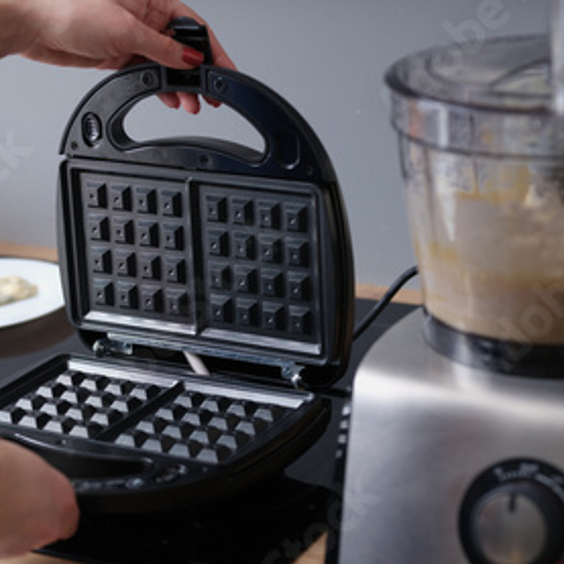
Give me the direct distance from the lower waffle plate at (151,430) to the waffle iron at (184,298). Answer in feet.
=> Approximately 0.5 feet
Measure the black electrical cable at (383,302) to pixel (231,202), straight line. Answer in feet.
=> Approximately 0.6 feet
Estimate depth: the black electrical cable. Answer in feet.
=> Approximately 5.0 feet
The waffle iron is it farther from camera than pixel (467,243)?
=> Yep
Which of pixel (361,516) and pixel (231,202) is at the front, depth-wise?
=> Pixel (361,516)
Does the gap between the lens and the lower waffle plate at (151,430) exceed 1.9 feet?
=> Yep
